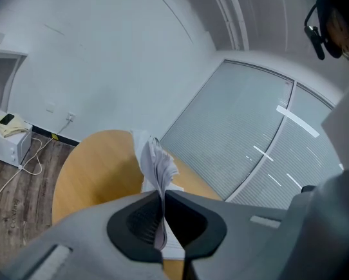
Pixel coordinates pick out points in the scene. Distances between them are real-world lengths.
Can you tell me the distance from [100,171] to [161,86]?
1.33 metres

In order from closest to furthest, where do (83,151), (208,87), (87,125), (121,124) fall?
(83,151) < (87,125) < (121,124) < (208,87)

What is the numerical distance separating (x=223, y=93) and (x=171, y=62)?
0.80 metres

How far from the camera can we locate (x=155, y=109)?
1.37m

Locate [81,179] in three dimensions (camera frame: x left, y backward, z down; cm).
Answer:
(16.2, -11.8, 7.0)

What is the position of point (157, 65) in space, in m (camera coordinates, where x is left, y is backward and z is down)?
(0.189, -1.040, -0.947)

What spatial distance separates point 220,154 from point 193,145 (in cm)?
32.3

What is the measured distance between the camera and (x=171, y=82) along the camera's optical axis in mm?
1276

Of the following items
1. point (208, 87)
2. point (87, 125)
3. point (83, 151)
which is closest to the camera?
point (83, 151)

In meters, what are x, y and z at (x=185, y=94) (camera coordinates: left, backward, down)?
(-0.176, -1.457, -0.710)

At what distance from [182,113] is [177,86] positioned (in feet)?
1.40

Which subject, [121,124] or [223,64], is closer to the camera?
[121,124]

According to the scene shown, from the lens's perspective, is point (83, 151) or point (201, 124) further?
point (201, 124)

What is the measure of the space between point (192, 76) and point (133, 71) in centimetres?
93.4

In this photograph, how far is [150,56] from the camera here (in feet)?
3.07

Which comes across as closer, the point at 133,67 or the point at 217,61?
the point at 133,67

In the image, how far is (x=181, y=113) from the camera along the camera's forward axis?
4.562ft

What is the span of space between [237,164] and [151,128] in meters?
1.24

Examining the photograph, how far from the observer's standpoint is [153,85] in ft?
3.81

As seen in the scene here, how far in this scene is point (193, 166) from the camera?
105.5 cm

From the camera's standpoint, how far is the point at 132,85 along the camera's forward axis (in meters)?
1.00

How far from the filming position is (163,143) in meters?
1.37

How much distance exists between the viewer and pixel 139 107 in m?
1.21
